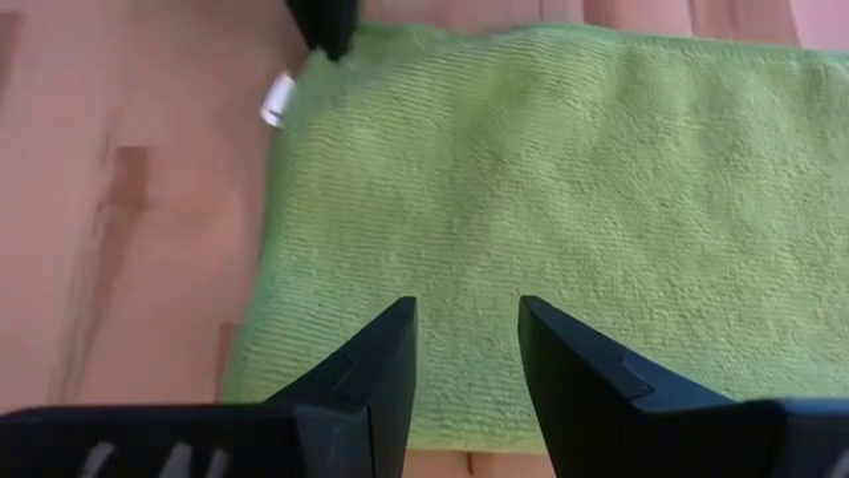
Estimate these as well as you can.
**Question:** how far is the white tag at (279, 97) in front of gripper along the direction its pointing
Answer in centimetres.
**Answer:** Still 7.6 cm.

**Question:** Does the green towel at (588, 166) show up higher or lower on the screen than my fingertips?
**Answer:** In the photo, the green towel at (588, 166) appears higher than the fingertips.

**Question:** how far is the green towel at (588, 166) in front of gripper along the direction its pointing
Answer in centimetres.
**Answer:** Still 6.4 cm.

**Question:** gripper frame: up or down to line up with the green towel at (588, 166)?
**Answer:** It's up in the gripper's frame.

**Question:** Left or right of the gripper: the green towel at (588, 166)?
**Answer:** Hmm, right.

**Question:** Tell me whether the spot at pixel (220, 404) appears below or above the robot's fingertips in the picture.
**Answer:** The spot at pixel (220, 404) appears below the robot's fingertips in the picture.

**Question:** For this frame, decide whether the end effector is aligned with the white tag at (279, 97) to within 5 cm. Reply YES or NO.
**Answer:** NO.

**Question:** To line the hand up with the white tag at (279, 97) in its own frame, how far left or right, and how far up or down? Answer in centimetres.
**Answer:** Move 6.8 cm left and 4.9 cm up.

